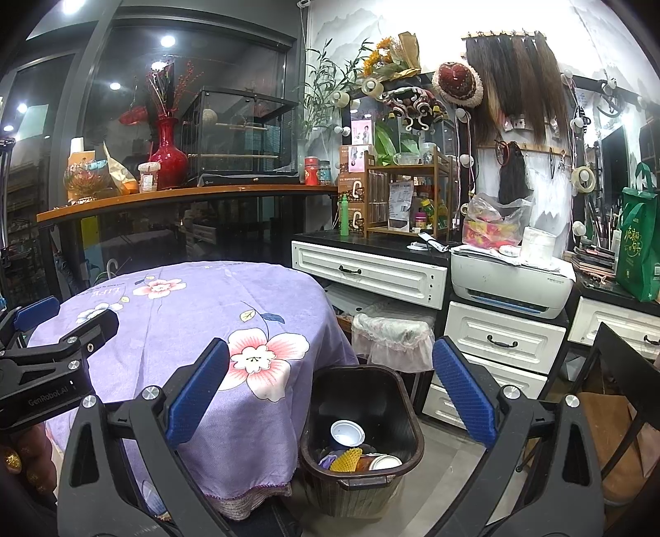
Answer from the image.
depth to the table at (198, 314): 45.4 cm
depth to the spot at (434, 424): 89.6 cm
depth to the spot at (400, 262): 87.7 cm
depth to the white-lidded cup at (347, 433): 56.3 cm
depth to the dark trash bin at (396, 397): 49.4 cm
